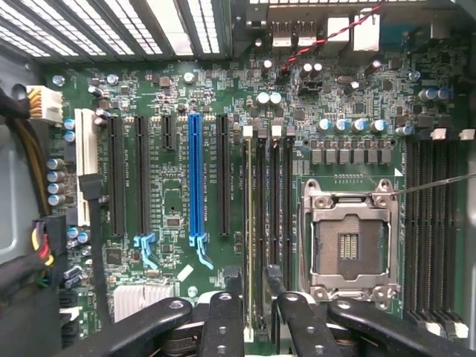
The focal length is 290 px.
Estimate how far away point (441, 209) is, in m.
0.22
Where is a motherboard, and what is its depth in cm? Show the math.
Position in the image: (242, 166)
Endpoints: (57, 213), (464, 189)
Span in the image = sqrt((464 - 57)^2 + (213 - 189)^2) = 408 px
Actual span ≈ 31.8 cm
Depth = focal length * actual span / span in the image = 290 * 31.8 / 408 = 22.6 cm
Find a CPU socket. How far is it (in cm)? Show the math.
Position in the image: (354, 239)
Endpoints: (310, 245), (397, 243)
Span in the image = sqrt((397 - 310)^2 + (245 - 243)^2) = 87 px
Actual span ≈ 6.8 cm
Depth = focal length * actual span / span in the image = 290 * 6.8 / 87 = 22.7 cm
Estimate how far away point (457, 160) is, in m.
0.22
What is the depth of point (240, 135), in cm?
22.5
